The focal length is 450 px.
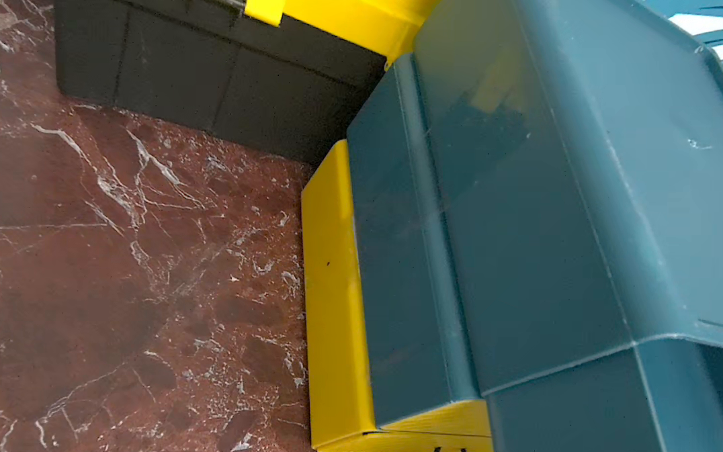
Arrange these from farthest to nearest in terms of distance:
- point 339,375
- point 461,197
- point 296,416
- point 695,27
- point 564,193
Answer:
1. point 695,27
2. point 296,416
3. point 339,375
4. point 461,197
5. point 564,193

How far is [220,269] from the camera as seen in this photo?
1.067ft

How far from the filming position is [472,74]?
9.62 inches

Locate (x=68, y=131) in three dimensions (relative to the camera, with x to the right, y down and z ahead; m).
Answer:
(-0.215, -0.066, 0.311)

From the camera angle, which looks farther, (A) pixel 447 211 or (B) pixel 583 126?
(A) pixel 447 211

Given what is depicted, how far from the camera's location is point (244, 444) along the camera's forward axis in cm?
27.1

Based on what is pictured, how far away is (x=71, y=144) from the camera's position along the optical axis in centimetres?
30.7

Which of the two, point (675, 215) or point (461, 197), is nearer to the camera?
point (675, 215)

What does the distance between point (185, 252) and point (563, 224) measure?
243 mm

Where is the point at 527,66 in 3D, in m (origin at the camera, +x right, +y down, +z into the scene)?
(0.066, -0.060, 0.213)

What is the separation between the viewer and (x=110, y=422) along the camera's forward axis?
23.3cm

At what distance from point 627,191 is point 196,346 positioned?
0.800ft

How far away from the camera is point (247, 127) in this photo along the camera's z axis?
0.376 meters

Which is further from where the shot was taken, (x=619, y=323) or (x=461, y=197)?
(x=461, y=197)

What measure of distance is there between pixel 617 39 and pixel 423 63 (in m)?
0.092

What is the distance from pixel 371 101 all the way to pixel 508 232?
0.514 feet

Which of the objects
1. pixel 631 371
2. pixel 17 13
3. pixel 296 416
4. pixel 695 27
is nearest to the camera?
pixel 631 371

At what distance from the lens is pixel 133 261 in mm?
290

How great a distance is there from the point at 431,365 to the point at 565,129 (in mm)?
104

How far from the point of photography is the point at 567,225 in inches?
6.97

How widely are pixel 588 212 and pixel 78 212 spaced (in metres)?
0.292

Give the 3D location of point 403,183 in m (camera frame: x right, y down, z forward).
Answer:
(0.021, -0.021, 0.267)

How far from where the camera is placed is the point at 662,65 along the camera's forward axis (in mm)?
276
